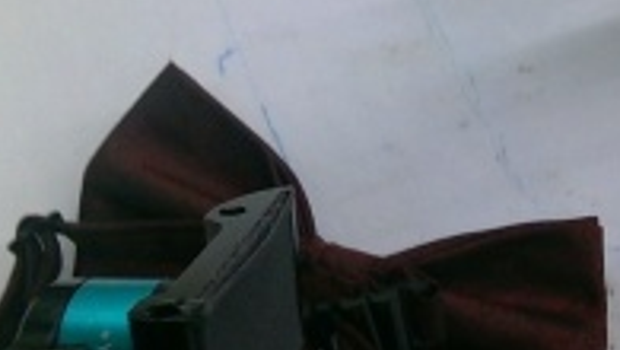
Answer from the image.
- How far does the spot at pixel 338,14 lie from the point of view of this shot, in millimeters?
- 200 mm
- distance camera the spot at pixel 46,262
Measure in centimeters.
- 16.1 cm
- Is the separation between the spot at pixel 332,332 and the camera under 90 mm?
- no
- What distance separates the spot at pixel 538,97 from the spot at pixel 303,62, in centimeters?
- 6.6 cm
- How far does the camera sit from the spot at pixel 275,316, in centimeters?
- 8.9 cm
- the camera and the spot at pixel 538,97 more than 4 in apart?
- yes
